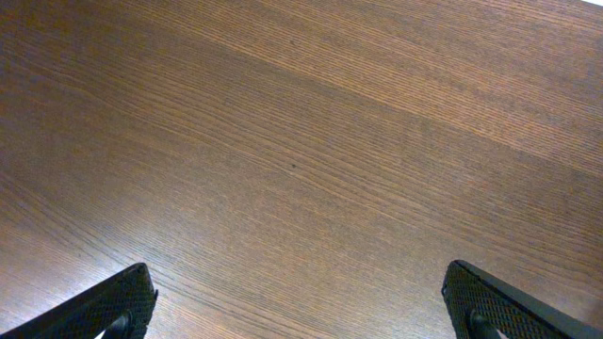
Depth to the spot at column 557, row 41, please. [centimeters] 28.8
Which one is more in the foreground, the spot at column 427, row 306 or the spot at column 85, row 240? spot at column 427, row 306
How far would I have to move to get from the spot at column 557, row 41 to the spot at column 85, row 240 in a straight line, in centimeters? 53.8
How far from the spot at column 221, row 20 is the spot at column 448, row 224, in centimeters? 31.9
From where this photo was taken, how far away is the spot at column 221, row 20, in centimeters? 33.2
